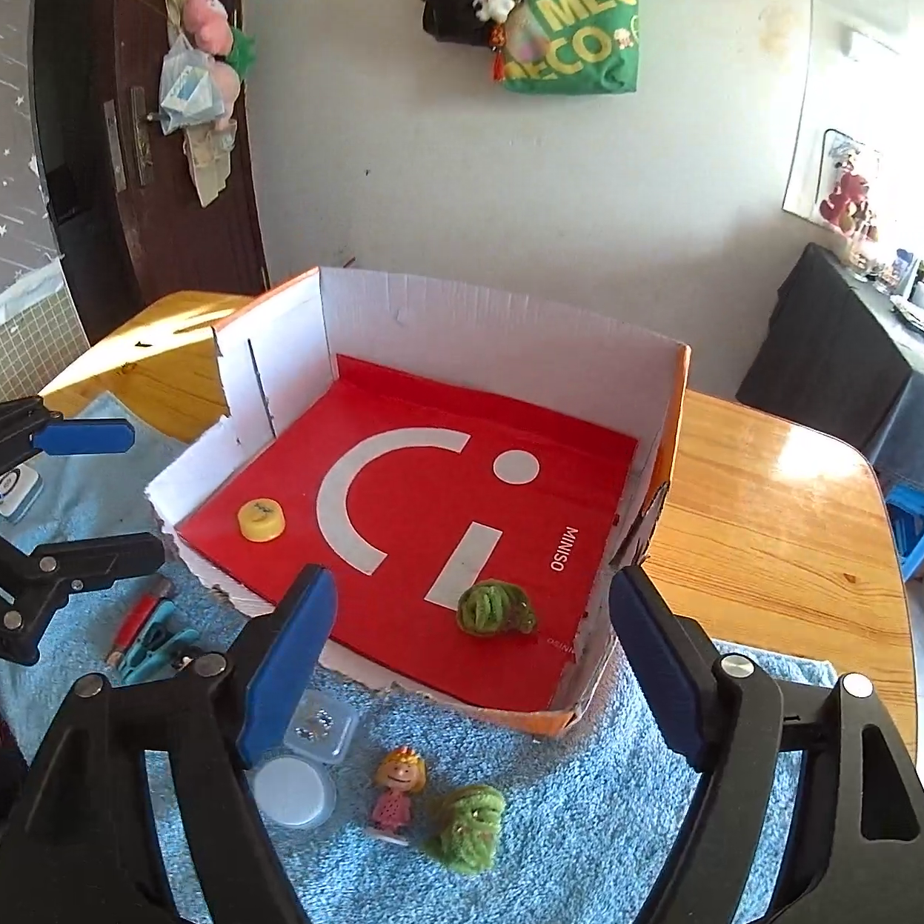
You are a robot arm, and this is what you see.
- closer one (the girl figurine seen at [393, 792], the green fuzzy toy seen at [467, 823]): the green fuzzy toy
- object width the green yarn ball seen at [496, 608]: 36 millimeters
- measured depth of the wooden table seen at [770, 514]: 296 millimeters
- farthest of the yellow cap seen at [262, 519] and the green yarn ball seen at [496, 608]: the yellow cap
